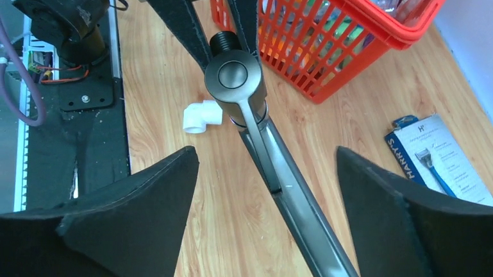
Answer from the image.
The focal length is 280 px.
Suppose the white elbow fitting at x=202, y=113 is slid to the left in the camera's view while the gripper stays still. Relative to the gripper, is the white elbow fitting moving away from it or toward it?
a) toward it b) away from it
b) away from it

Suppose a laser rangefinder on the camera measures both. Which reflection returns later, the faucet or the white elbow fitting?
a) the white elbow fitting b) the faucet
a) the white elbow fitting

If the camera fired its flash, would the white elbow fitting catch less of that light than the faucet?
a) yes b) no
a) yes

